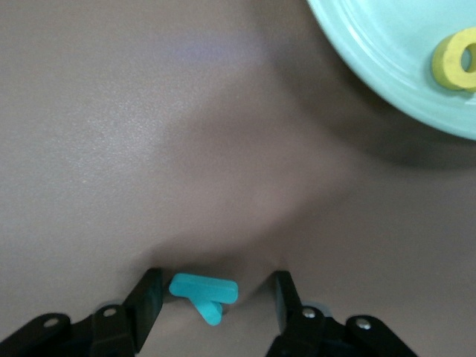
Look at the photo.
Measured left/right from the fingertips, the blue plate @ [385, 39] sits 7 cm right.
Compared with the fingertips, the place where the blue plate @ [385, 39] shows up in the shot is higher.
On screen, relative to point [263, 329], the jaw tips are higher.
